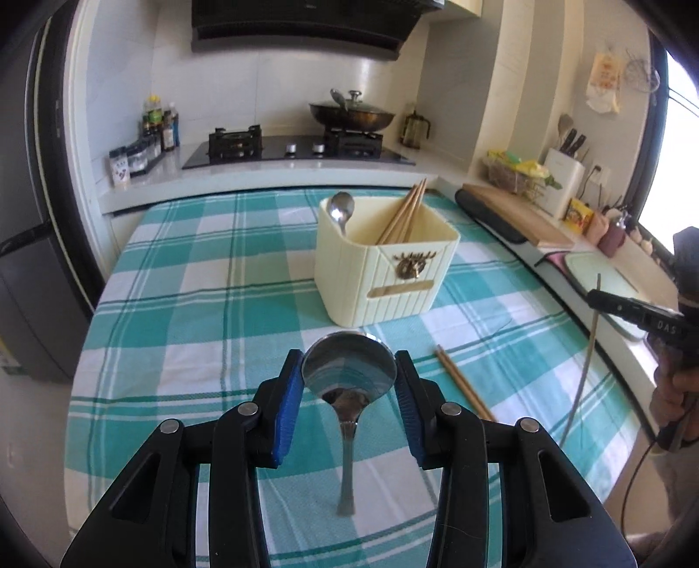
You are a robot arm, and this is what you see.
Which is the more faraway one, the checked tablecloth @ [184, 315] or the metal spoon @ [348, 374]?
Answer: The checked tablecloth.
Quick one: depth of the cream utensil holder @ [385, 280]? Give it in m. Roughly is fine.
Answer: 0.30 metres.
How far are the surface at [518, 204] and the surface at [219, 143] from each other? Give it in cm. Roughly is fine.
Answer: 95 centimetres.
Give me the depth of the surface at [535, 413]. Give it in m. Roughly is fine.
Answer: 0.26 metres.
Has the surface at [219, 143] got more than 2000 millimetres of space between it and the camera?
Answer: No.
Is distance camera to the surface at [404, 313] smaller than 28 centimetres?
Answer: No.
